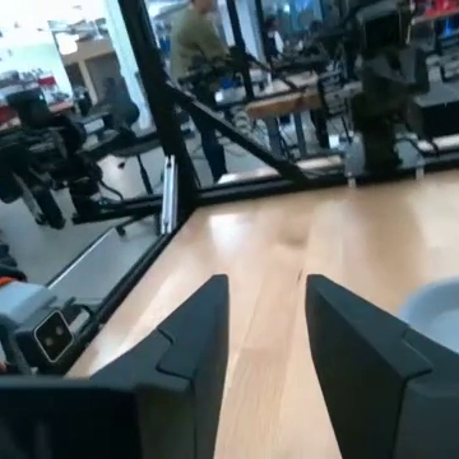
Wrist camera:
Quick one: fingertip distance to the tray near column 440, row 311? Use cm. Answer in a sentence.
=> The gap between the jaw tips and the tray is about 31.3 cm.
